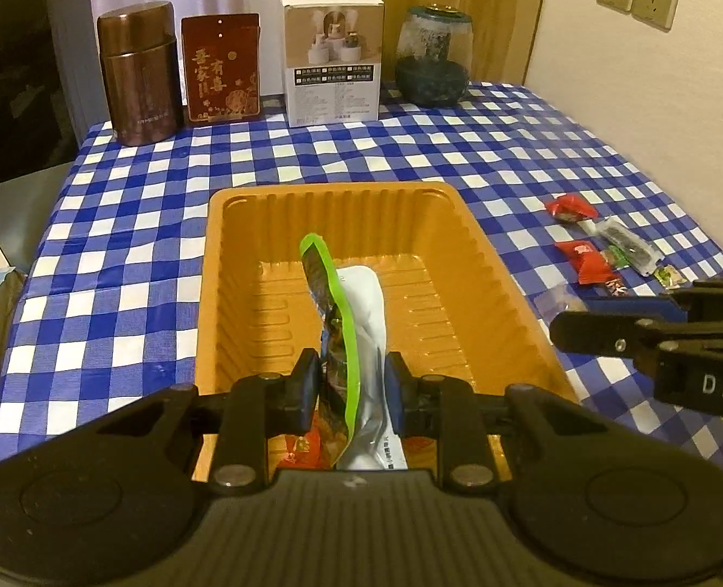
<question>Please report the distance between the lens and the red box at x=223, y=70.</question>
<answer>46.8 cm.</answer>
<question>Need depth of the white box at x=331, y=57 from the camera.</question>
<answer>Roughly 47.0 cm.</answer>
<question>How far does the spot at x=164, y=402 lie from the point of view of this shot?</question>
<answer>The spot at x=164, y=402 sits about 8.4 cm away.</answer>
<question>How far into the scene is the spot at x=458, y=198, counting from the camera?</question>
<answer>34.4 cm, roughly.</answer>
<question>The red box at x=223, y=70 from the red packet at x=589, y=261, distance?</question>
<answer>Somewhere around 50.9 cm.</answer>
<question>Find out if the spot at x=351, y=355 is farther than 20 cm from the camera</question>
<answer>nope</answer>
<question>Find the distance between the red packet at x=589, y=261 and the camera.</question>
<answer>I'd estimate 35.2 cm.</answer>
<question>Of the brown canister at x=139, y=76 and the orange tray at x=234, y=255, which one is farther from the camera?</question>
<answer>The brown canister, I'd say.</answer>
